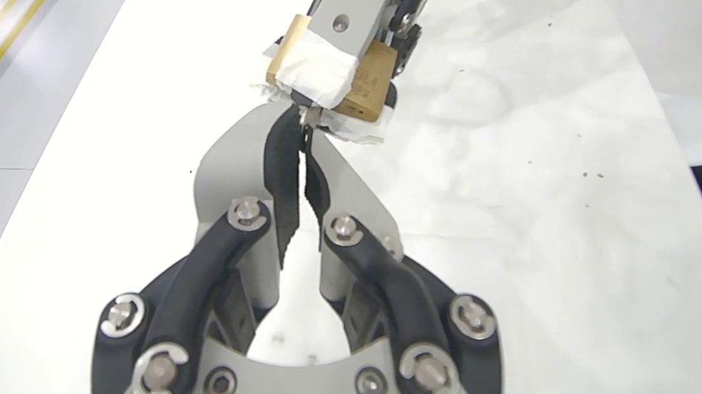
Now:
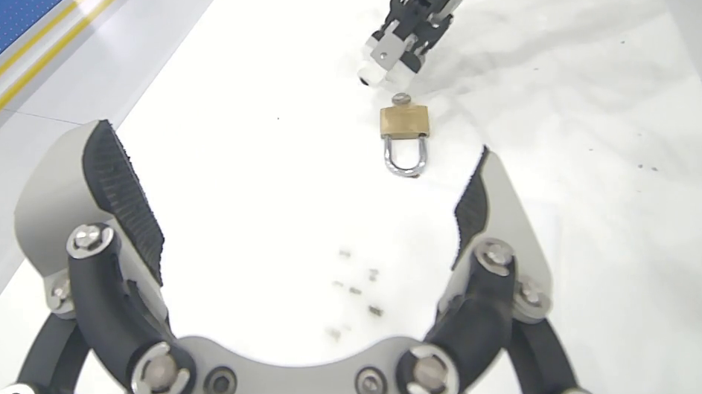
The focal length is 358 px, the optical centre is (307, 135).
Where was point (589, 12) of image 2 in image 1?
out of view
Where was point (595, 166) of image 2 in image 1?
[537, 182]
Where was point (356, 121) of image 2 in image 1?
hidden
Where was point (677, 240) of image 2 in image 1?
[632, 258]
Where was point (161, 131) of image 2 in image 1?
[66, 206]
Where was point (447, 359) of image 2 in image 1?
on the gripper
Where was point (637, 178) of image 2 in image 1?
[582, 188]
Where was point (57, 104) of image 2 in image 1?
out of view
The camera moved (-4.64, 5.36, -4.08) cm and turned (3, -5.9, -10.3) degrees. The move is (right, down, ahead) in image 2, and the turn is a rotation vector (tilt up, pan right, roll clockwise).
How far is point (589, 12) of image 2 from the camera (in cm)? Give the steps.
Match in image 1: out of view, so can't triangulate
Depth: about 37.7 cm
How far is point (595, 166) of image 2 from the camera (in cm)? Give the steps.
Match in image 1: (537, 182)
Lens distortion: too large to triangulate
Depth: about 27.4 cm
